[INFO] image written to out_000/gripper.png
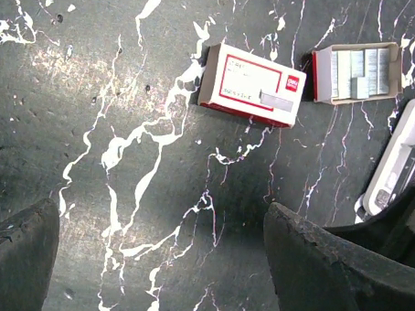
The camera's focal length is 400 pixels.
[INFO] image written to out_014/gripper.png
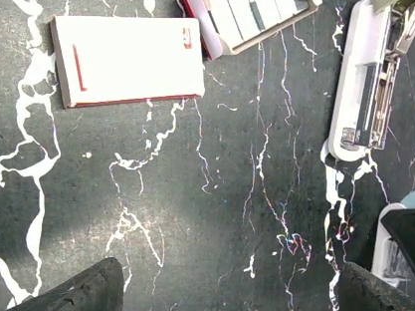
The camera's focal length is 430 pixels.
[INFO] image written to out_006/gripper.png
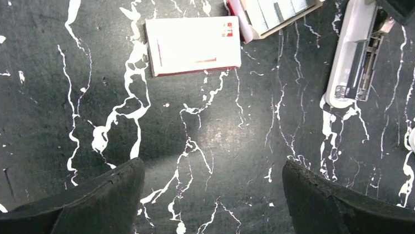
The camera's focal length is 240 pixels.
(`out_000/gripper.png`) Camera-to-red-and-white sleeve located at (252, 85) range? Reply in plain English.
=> That's 25.3 centimetres.
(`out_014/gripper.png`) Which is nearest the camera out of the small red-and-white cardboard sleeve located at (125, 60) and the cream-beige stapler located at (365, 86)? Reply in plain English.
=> The small red-and-white cardboard sleeve is in front.
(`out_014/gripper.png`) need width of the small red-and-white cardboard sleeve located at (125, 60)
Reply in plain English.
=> About 3.8 centimetres, judging by the image.
